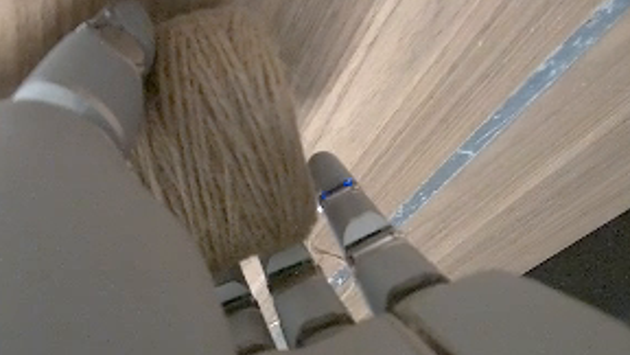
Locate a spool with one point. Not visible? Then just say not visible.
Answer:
column 217, row 128
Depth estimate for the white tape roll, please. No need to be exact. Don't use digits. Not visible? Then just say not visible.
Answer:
not visible
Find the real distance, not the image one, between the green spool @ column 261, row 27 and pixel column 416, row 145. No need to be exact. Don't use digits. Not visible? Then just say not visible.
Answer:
not visible
